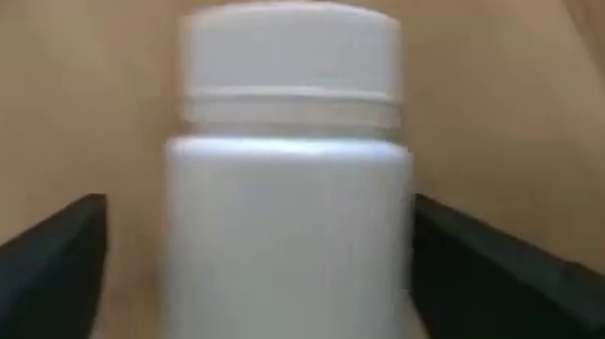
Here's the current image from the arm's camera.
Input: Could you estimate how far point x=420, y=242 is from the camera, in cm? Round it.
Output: 10 cm
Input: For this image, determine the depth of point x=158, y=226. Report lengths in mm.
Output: 116 mm
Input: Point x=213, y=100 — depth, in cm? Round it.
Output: 9 cm
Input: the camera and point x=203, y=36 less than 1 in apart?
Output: No
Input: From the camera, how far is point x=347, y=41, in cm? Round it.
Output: 9 cm
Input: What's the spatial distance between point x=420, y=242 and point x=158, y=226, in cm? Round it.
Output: 5 cm
